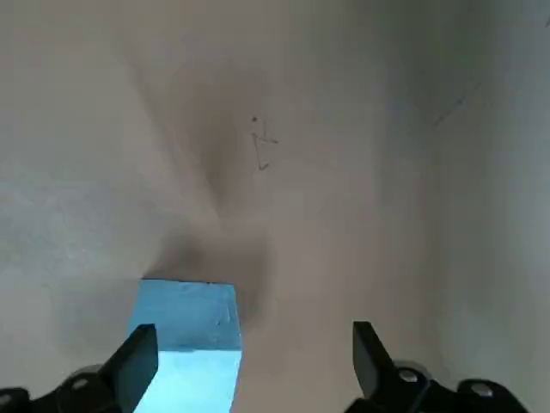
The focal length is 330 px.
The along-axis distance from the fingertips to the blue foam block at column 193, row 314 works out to 36 millimetres.
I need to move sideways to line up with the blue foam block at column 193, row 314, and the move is 39 millimetres to the left.
